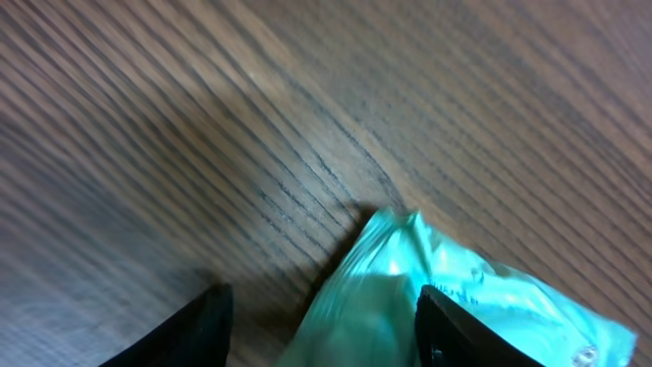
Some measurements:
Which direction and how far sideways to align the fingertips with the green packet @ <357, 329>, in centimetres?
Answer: Something like 1.1 cm right.
